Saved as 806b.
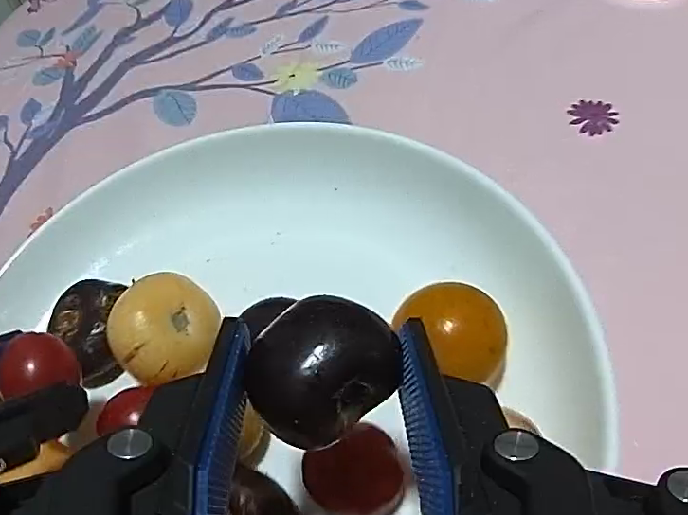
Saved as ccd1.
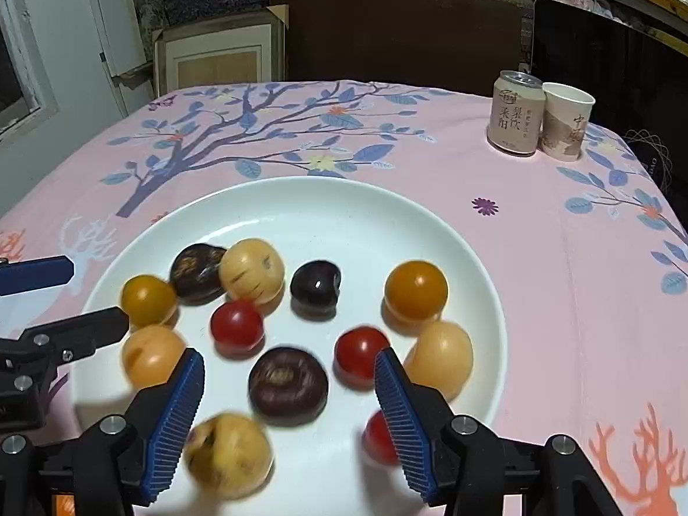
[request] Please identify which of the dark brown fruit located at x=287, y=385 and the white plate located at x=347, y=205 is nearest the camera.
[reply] The dark brown fruit
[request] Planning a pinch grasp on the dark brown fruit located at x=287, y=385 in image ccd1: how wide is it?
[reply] About 4.1 cm
